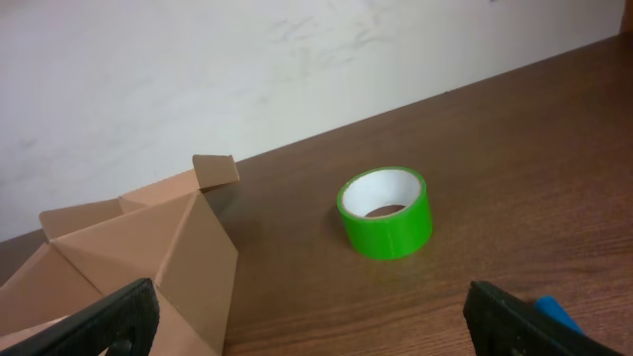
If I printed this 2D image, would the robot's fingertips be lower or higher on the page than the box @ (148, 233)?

Lower

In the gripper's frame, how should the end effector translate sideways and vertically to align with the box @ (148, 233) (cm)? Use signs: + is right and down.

-19, 14

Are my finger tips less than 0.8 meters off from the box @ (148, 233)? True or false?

True

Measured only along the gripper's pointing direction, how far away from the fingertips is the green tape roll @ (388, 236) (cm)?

17

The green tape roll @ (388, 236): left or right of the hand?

right

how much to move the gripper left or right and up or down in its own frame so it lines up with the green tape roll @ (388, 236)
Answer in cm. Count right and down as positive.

7, 10

